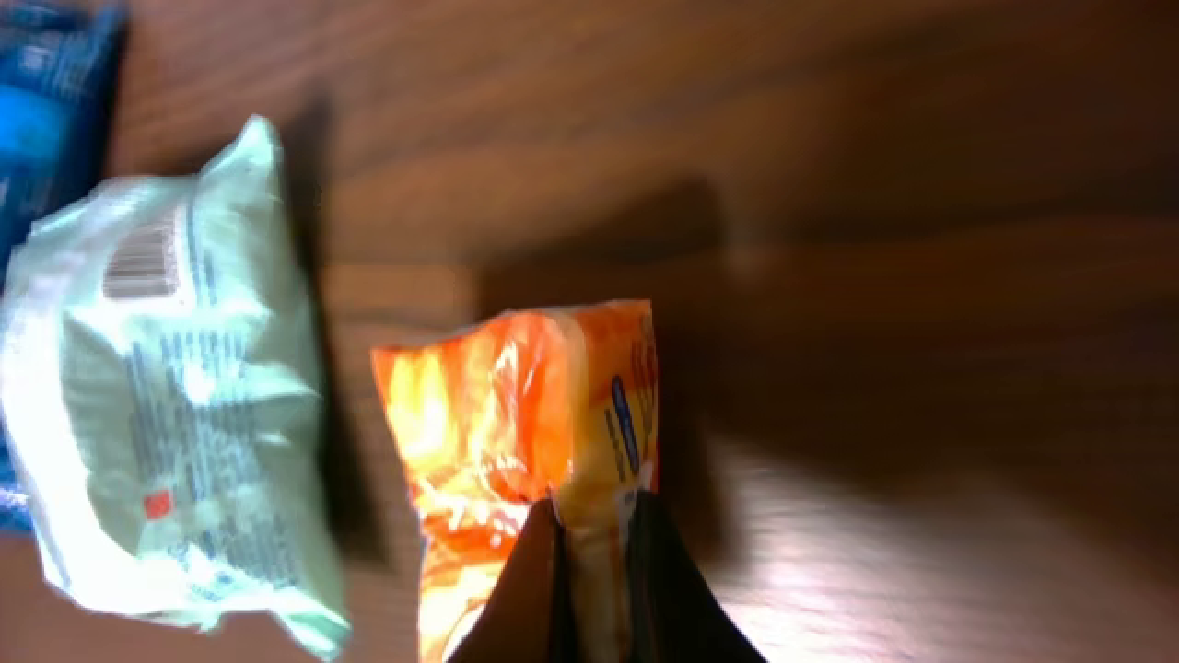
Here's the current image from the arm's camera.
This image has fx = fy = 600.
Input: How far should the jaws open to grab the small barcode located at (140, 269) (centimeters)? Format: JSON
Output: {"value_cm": 1.3}
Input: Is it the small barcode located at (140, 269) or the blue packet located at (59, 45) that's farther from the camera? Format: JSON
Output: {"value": "blue packet"}
